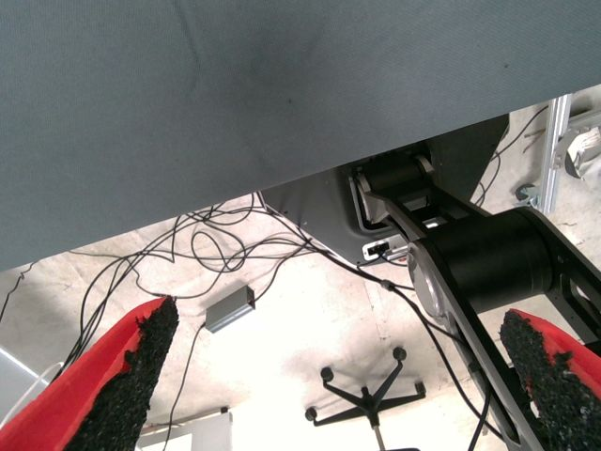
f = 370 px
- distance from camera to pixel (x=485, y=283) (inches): 18.1
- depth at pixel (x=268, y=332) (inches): 63.8
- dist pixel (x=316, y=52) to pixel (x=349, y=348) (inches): 69.9
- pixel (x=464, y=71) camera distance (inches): 7.0
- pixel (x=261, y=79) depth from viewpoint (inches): 6.4
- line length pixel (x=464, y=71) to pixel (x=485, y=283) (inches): 13.8
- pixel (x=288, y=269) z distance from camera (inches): 56.2
